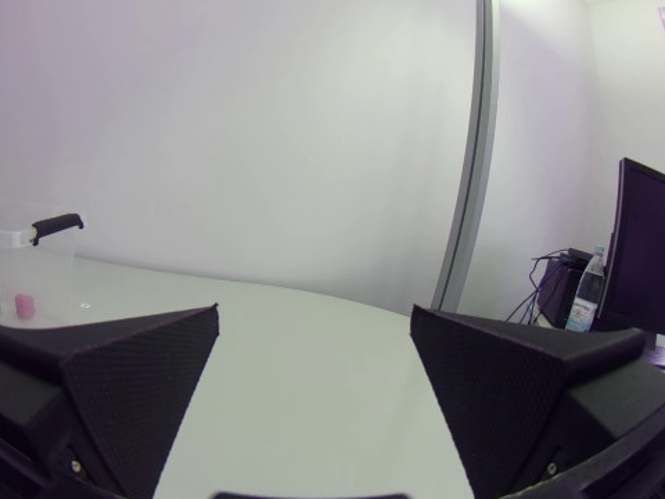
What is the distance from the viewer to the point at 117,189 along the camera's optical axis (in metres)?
0.641

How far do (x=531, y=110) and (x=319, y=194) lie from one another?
0.998 metres

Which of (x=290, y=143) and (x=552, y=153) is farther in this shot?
(x=552, y=153)

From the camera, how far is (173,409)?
0.068m

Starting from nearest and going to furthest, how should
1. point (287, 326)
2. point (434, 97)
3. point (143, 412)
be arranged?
point (143, 412), point (287, 326), point (434, 97)

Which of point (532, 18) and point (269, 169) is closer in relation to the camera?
point (269, 169)

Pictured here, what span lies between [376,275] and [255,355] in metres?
0.539

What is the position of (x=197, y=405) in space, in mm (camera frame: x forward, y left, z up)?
(315, 156, -186)

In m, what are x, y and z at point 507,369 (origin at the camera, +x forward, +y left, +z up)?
(0.056, -0.037, -0.026)

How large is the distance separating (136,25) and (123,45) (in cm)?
6.4

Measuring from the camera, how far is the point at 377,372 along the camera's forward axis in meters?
0.485

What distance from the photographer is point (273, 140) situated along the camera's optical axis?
2.459 feet

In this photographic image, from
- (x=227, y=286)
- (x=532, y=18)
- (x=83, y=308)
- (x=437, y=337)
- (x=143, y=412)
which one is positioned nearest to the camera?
(x=143, y=412)

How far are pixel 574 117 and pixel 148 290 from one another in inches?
74.51

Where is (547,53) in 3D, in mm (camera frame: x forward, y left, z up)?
(1019, -1048, 910)

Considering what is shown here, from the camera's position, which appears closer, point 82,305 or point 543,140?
point 82,305

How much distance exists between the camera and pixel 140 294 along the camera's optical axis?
549mm

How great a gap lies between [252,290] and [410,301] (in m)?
0.519

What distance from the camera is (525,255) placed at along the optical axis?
1.189 meters

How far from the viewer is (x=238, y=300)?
2.185ft

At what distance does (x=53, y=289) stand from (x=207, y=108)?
21.58 inches

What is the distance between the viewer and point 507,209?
1.086m

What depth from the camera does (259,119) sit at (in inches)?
28.56
